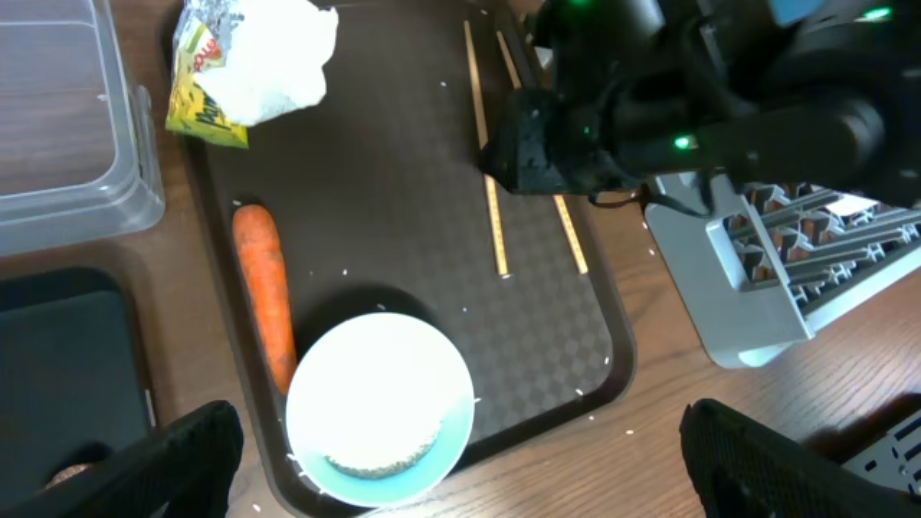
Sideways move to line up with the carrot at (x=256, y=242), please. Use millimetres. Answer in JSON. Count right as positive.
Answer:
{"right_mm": -141}
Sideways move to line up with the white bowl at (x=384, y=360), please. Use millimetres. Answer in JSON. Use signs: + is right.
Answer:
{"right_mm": -55}
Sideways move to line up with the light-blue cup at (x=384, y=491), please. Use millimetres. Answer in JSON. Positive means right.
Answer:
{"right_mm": -51}
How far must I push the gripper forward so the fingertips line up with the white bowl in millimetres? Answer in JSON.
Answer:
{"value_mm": 194}
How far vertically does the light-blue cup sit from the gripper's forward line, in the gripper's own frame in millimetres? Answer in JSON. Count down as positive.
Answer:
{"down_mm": 195}
